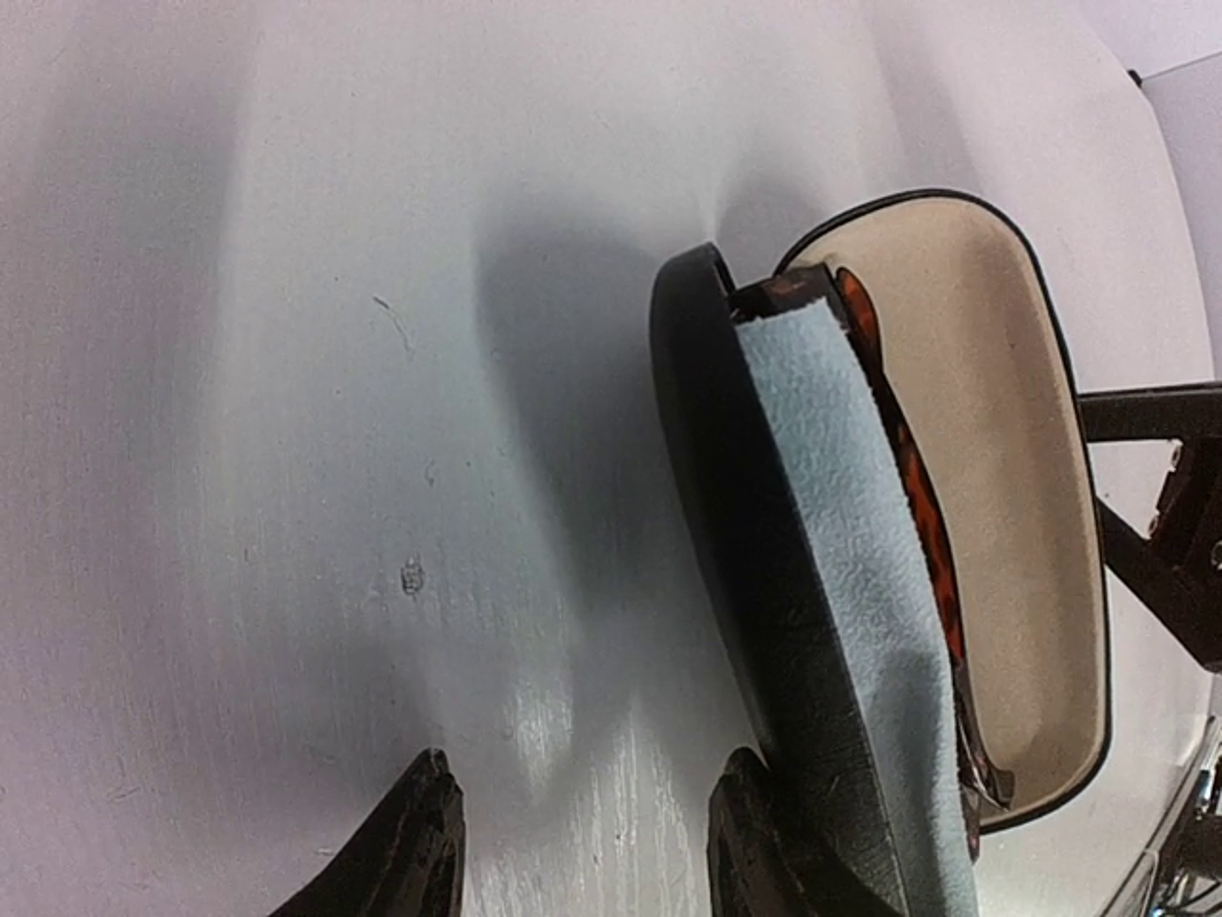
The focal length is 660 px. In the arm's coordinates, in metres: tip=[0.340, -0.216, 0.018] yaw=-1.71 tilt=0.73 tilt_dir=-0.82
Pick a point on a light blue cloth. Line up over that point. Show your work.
Light blue cloth: at (812, 386)
Spot straight below the gripper: (550, 758)
Offset right in the image ~ 0.009 m
Offset up in the image ~ 0.057 m
Image right, in the arm's axes = (cos(yaw), sin(yaw)) = (cos(-1.71), sin(-1.71)) = (-0.139, -0.990)
Image up, in the arm's axes = (-sin(yaw), cos(yaw)) = (0.990, -0.139)
Move = offset right * image right + offset up * image up = 0.009 * (-0.139, -0.990) + 0.057 * (0.990, -0.139) = (0.055, -0.017) m
Goal = tip + move = (0.340, -0.216) + (0.055, -0.017) = (0.395, -0.233) m
Distance to move = sqrt(0.055**2 + (-0.017)**2) = 0.058 m
Lined up to begin with (within 0.02 m)? 0.058 >= 0.02, so no
